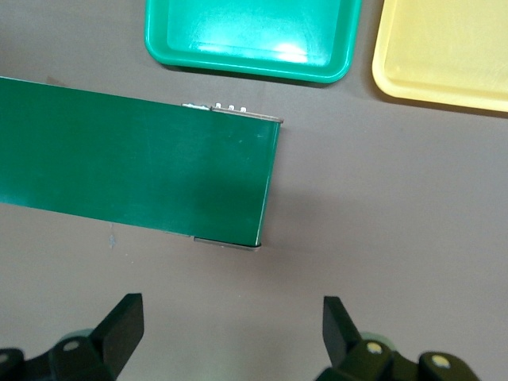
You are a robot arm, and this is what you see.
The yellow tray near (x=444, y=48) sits 0.40 m from the gripper's fingertips.
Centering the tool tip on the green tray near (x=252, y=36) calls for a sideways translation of 0.01 m right.
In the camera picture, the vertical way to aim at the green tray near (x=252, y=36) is up.
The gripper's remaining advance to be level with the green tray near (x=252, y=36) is 0.25 m.
